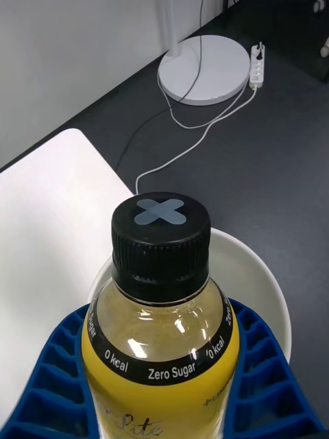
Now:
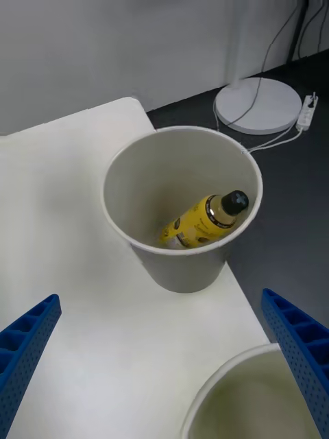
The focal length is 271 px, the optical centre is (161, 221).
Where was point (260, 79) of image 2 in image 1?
[200, 39]
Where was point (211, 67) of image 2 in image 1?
[145, 38]
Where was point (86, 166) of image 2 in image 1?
[44, 236]
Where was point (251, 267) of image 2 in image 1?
hidden
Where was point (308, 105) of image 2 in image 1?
[257, 58]
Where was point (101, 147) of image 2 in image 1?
[54, 206]
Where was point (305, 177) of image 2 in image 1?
[271, 141]
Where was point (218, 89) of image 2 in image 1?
[158, 60]
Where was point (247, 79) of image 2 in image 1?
[187, 41]
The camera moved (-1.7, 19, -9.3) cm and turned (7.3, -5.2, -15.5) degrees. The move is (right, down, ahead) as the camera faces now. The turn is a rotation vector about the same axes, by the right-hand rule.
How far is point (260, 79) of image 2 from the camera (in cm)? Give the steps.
Same point in image 1: (200, 39)
Lens distortion: too large to triangulate
Depth by eye ≈ 197.6 cm
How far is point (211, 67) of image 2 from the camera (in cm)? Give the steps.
Same point in image 1: (145, 38)
Lens distortion: too large to triangulate
Depth by eye ≈ 185.1 cm
